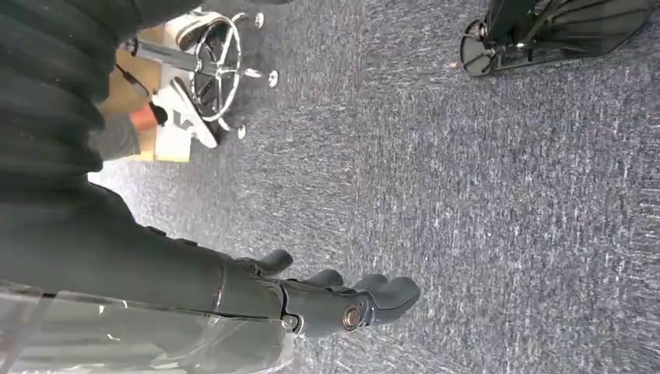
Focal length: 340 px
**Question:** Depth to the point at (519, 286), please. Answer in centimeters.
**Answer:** about 53.2 centimeters

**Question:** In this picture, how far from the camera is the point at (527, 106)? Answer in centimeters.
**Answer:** about 52.5 centimeters

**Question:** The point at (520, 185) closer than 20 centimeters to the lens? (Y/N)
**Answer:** N

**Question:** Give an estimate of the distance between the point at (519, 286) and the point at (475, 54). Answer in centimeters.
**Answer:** about 38.8 centimeters

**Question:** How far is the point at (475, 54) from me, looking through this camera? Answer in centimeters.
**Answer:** about 56.9 centimeters

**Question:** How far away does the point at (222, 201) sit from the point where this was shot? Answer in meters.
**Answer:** about 1.168 meters

